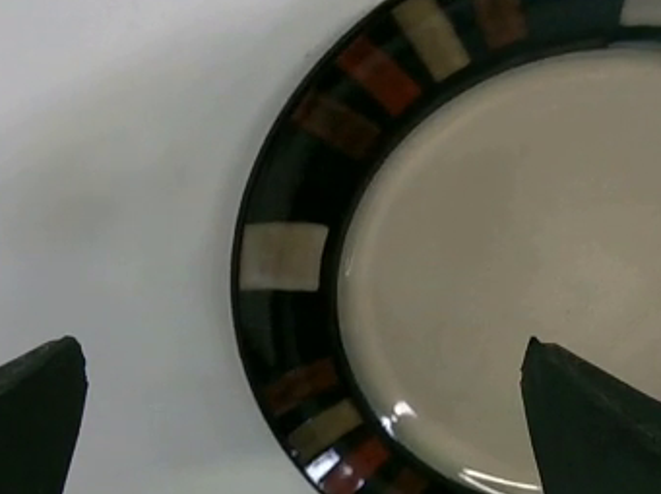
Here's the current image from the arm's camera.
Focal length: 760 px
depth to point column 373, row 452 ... 26 centimeters.
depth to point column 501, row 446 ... 26 centimeters.
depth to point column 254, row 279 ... 23 centimeters.
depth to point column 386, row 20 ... 20 centimeters.
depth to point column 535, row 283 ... 24 centimeters.
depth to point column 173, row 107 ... 24 centimeters.
